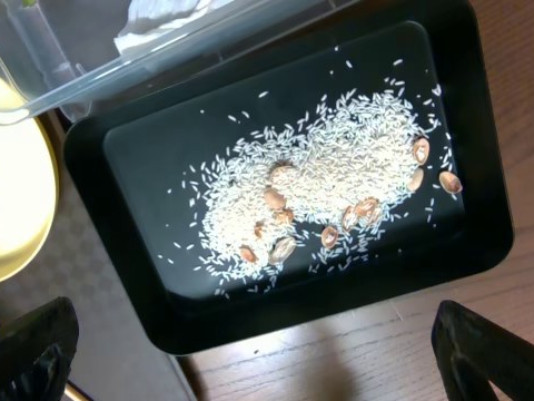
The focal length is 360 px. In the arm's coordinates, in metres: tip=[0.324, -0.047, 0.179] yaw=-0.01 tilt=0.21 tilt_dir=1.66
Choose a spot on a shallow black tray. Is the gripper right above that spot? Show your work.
Shallow black tray: at (134, 146)
Where the gripper would land: (257, 191)
Gap right in the picture ≈ -0.094 m
Gap up in the picture ≈ 0.034 m
Picture right, in the arm's axes = (cos(yaw), sin(yaw)) = (cos(-0.01), sin(-0.01)) = (1.000, -0.010)
Picture up, in the arm's axes = (-sin(yaw), cos(yaw)) = (0.010, 1.000)
Move = gap right · picture right + gap up · picture up = -0.094 · (1.000, -0.010) + 0.034 · (0.010, 1.000) = (-0.094, 0.035) m
Target = tip + move = (0.324, -0.047) + (-0.094, 0.035) = (0.230, -0.012) m
Distance to move = √((-0.094)² + 0.035²) = 0.100 m
Lined up (within 0.02 m)? 0.100 ≥ 0.02, so no
